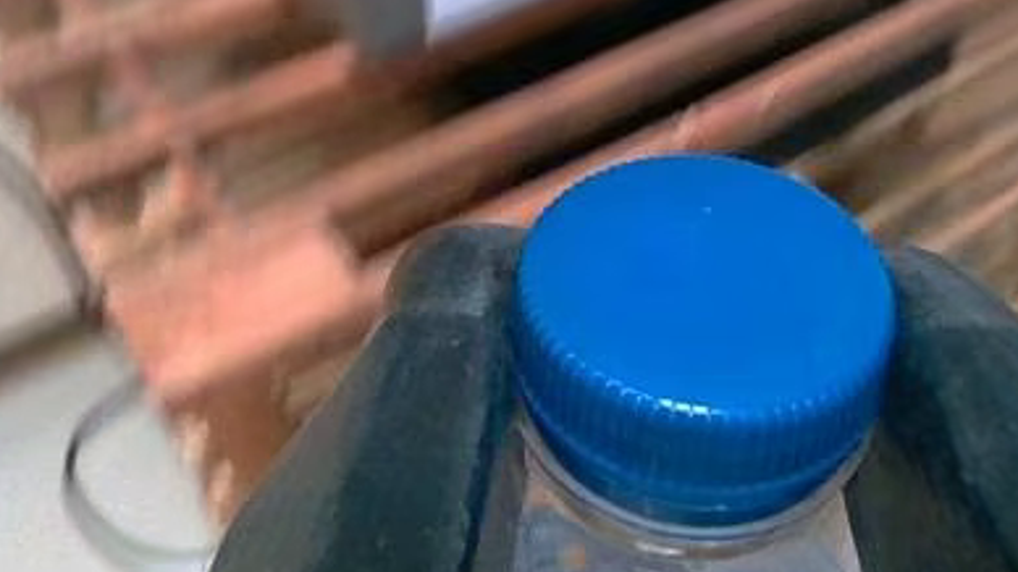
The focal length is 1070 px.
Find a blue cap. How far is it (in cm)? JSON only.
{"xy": [704, 310], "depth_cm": 7.8}
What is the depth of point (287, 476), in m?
0.07
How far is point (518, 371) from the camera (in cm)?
8.0
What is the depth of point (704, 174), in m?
0.09
